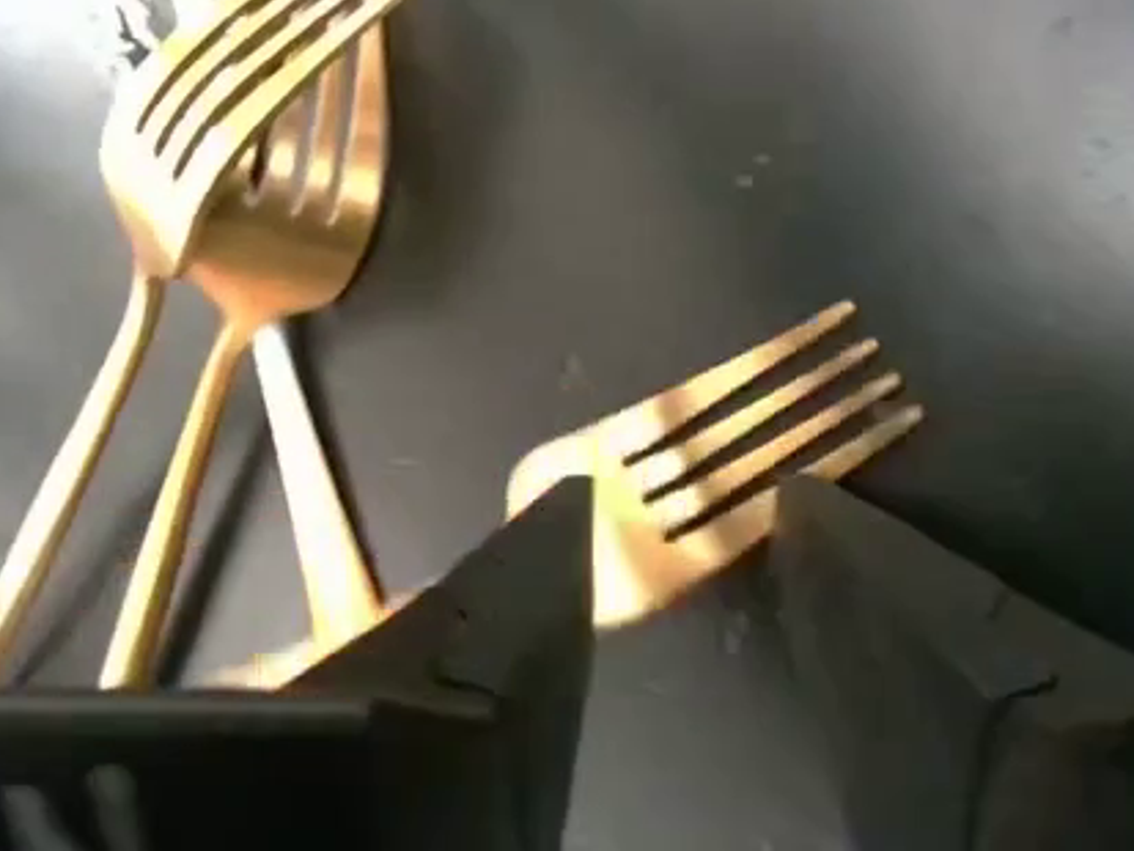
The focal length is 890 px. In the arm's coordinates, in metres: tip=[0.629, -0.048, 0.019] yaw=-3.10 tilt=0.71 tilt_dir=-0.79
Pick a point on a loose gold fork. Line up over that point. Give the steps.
Loose gold fork: pixel (750, 426)
Spot straight below the gripper: (716, 509)
Gap right in the image ≈ 0.004 m
Gap up in the image ≈ 0.011 m
Image right, in the arm's axes = (cos(yaw), sin(yaw)) = (cos(-3.10), sin(-3.10)) = (-0.999, -0.042)
Image up, in the arm's axes = (-sin(yaw), cos(yaw)) = (0.042, -0.999)
Move = gap right × image right + gap up × image up = 0.004 × (-0.999, -0.042) + 0.011 × (0.042, -0.999) = (-0.004, -0.011) m
Target = tip + move = (0.629, -0.048) + (-0.004, -0.011) = (0.625, -0.059) m
Distance to move = √((-0.004)² + (-0.011)²) = 0.012 m
Lined up already (within 0.02 m)? 0.012 < 0.02, so yes
